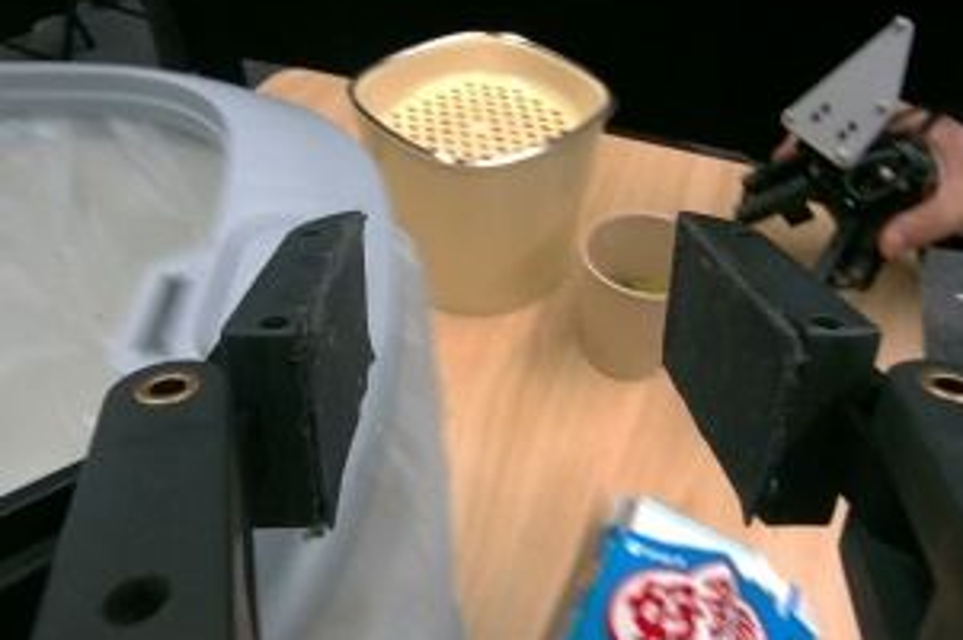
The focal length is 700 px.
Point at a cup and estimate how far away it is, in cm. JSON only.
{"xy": [625, 244], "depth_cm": 42.6}
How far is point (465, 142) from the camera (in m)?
0.42
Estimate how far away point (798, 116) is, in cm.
42.2
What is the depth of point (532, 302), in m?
0.47
